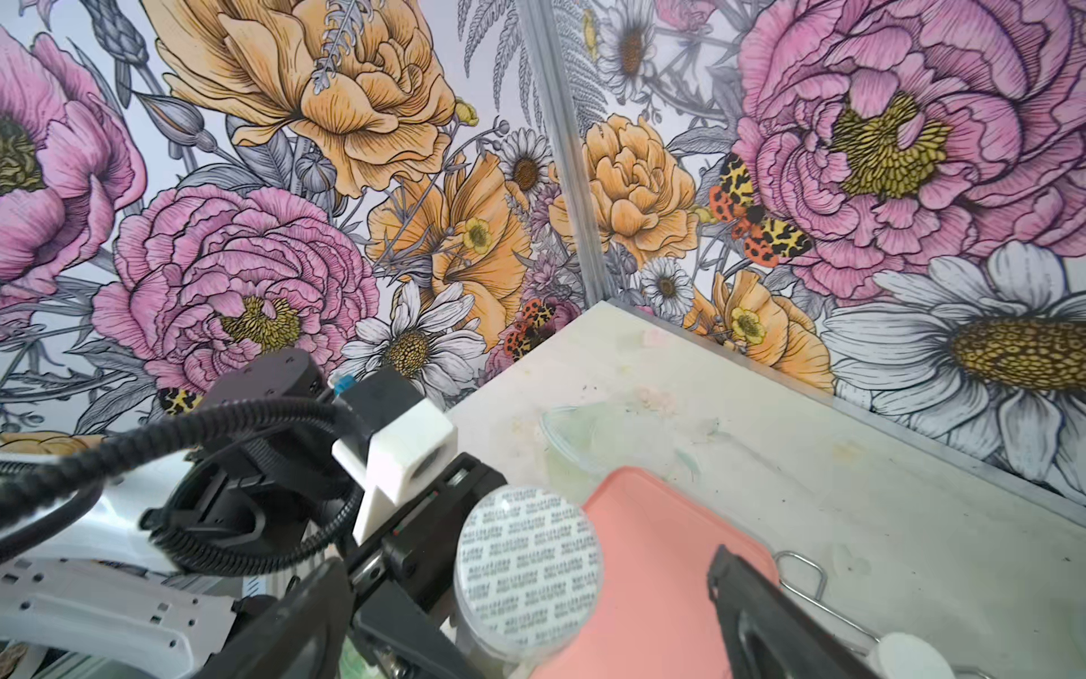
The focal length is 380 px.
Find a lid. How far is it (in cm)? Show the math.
Location: (528, 564)
Endpoints: (453, 574), (603, 574)
Apparent size = 603 − 453 = 150 px
Real size ≈ 5.1 cm
Depth = focal length × real size ÷ apparent size = 380 × 5.1 ÷ 150 = 12.9 cm
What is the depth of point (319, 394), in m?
0.217
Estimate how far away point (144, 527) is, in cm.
22.1
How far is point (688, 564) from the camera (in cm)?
43.9
